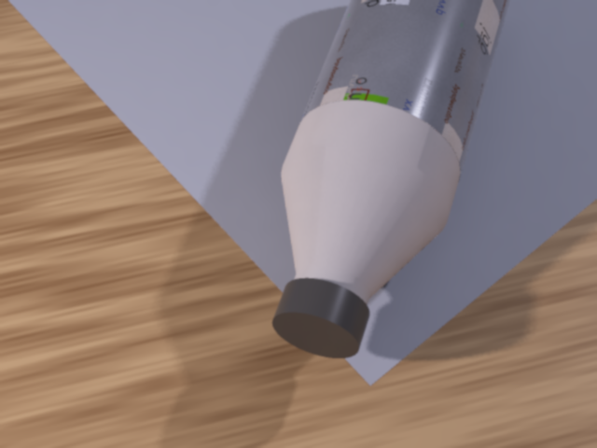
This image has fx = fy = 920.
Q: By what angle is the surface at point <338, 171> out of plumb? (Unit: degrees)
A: Approximately 60°
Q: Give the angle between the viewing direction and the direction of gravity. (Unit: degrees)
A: Approximately 32°
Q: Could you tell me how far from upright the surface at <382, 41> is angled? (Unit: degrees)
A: Approximately 76°
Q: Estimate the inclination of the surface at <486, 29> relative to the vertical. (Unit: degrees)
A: Approximately 34°
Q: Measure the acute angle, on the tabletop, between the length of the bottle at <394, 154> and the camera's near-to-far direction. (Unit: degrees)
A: Approximately 18°
